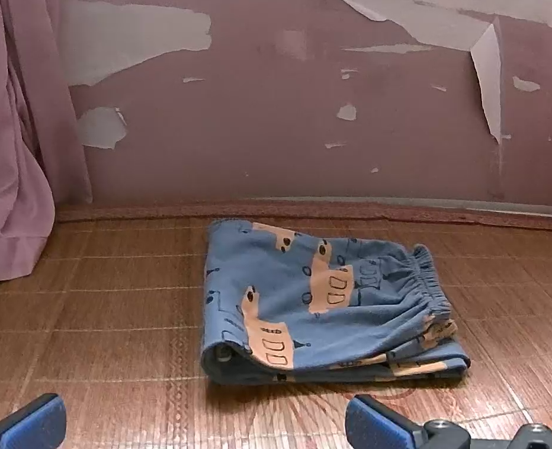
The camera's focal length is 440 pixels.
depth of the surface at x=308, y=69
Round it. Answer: Approximately 24 inches.
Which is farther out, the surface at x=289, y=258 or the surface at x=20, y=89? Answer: I'd go with the surface at x=20, y=89.
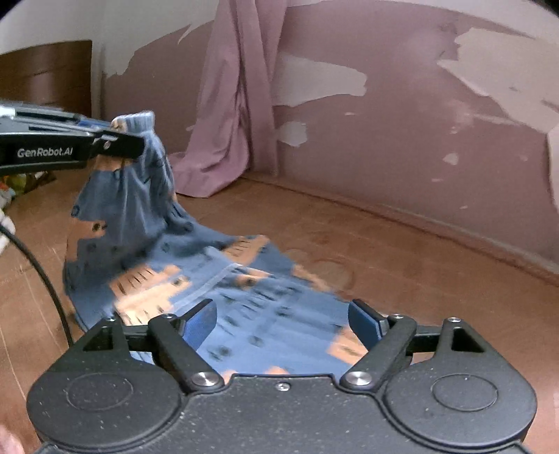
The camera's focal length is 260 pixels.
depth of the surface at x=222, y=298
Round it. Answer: Approximately 9 inches.
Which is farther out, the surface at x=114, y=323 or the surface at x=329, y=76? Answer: I'd go with the surface at x=329, y=76.
